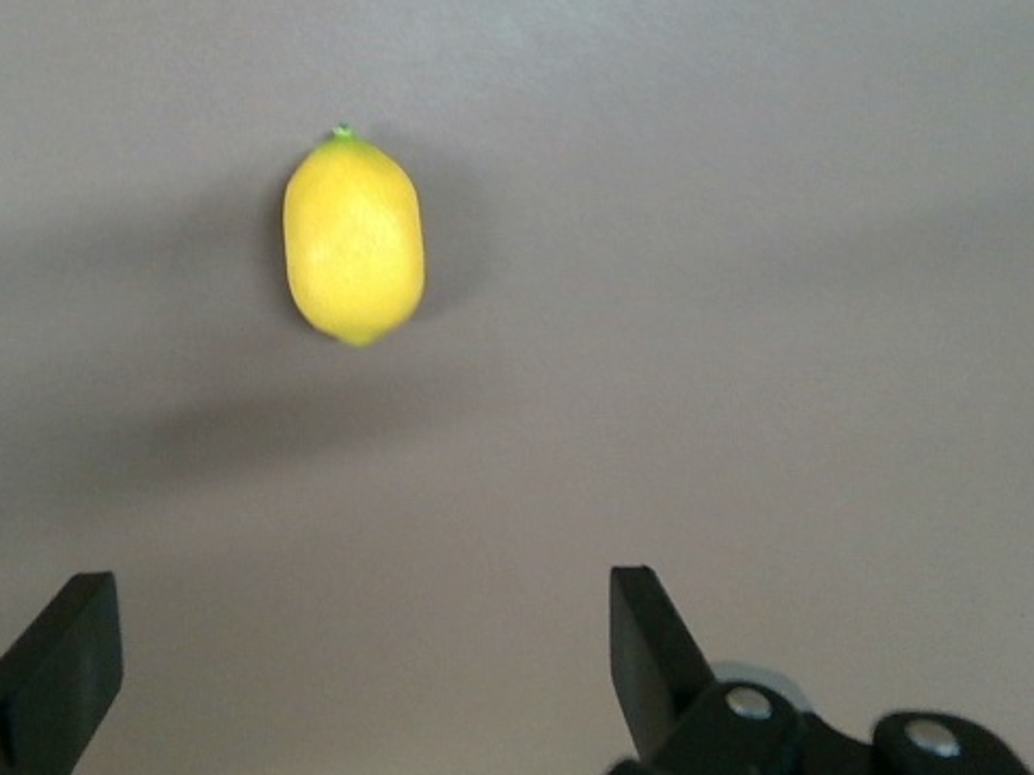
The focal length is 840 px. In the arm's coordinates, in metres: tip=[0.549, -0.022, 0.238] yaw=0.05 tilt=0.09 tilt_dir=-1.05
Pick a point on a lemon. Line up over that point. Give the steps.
Lemon: pixel (352, 216)
Spot straight below the gripper: (372, 329)
Offset right in the image ≈ -0.007 m
Offset up in the image ≈ 0.048 m
Image right, in the arm's axes = (cos(yaw), sin(yaw)) = (cos(0.05), sin(0.05)) = (0.999, 0.050)
Image up, in the arm's axes = (-sin(yaw), cos(yaw)) = (-0.050, 0.999)
Move = offset right * image right + offset up * image up = -0.007 * (0.999, 0.050) + 0.048 * (-0.050, 0.999) = (-0.009, 0.048) m
Target = tip + move = (0.549, -0.022) + (-0.009, 0.048) = (0.540, 0.026) m
Distance to move = sqrt((-0.009)^2 + 0.048^2) = 0.049 m
Already lined up (within 0.02 m)? 0.049 >= 0.02, so no
